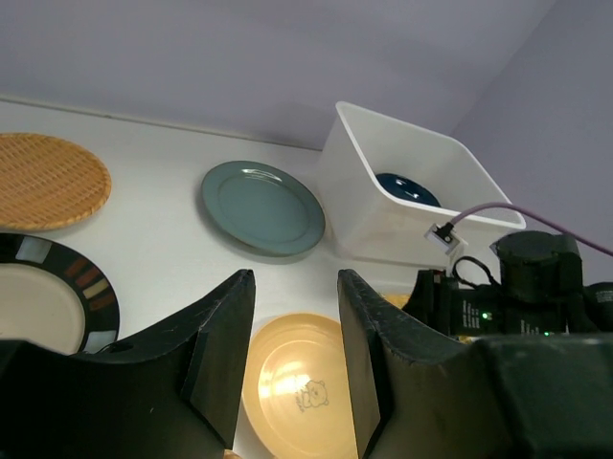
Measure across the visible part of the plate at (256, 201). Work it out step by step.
True size ≈ 21.8 cm
Edges: (203, 180), (323, 234)
Apparent size = √((323 − 203)² + (234 − 180)²) = 132 px
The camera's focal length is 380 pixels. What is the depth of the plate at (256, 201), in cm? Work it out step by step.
Depth = focal length × true size / apparent size = 380 × 21.8 / 132 = 62.8 cm
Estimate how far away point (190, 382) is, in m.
0.071
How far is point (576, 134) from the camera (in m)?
0.770
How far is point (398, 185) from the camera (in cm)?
79.8
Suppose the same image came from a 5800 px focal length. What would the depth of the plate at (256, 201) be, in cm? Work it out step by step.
Depth = focal length × true size / apparent size = 5800 × 21.8 / 132 = 957.9 cm
